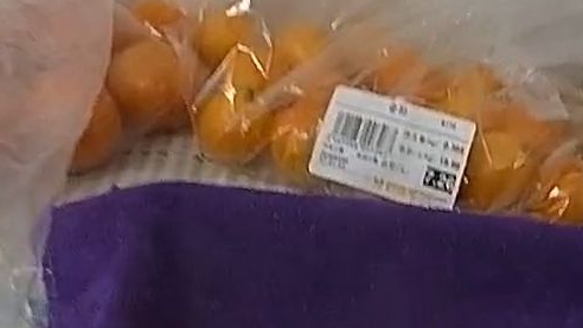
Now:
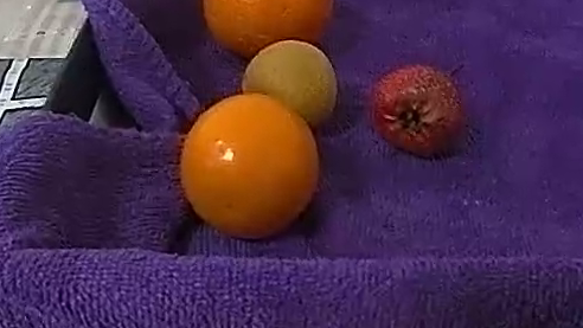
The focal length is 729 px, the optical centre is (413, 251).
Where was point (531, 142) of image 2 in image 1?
out of view
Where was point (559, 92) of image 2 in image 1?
out of view
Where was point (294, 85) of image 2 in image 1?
out of view
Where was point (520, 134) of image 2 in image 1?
out of view
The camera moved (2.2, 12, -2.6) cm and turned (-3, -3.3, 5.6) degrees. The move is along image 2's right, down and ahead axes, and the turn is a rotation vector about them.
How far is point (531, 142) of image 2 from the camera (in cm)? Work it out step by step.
In image 1: out of view, so can't triangulate
Depth by eye: about 19.7 cm
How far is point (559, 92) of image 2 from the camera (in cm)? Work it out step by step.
In image 1: out of view, so can't triangulate
Depth by eye: about 21.6 cm
